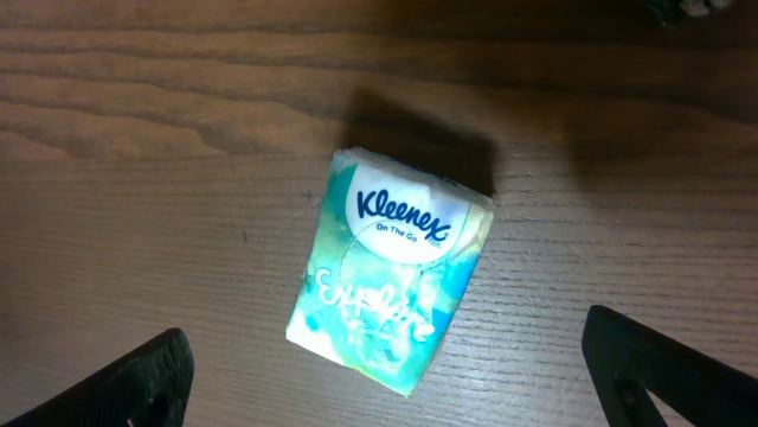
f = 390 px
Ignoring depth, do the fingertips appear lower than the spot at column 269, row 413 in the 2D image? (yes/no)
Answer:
No.
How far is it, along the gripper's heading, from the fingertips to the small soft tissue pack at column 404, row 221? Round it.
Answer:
Along the gripper's pointing direction, the small soft tissue pack at column 404, row 221 lies ahead of the fingertips by 1 inch.
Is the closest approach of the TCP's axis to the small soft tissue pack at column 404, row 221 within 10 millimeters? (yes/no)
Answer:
No.
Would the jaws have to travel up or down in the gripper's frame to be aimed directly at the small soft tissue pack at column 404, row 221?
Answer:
In the gripper's frame, the vertical direction toward the small soft tissue pack at column 404, row 221 is up.
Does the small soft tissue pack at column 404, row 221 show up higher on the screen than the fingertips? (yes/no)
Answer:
Yes.
